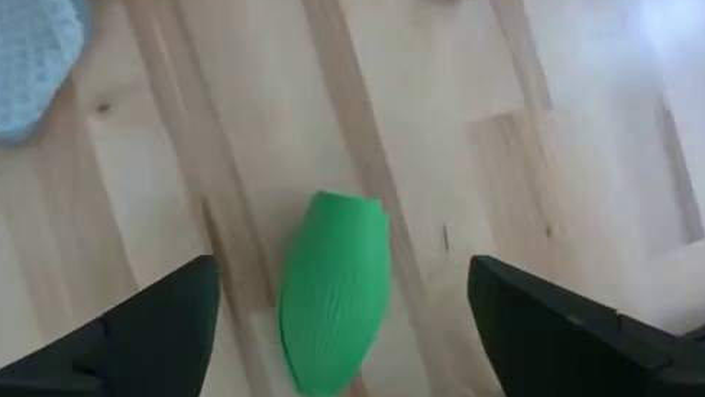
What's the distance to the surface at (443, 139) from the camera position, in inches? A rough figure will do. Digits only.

10

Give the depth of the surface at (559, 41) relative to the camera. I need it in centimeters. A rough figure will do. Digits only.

26

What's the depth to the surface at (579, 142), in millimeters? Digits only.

266

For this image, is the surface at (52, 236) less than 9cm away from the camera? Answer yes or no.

No.

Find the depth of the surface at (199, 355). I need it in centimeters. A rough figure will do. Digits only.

9

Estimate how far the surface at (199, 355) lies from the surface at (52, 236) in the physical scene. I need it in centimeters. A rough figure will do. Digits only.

15

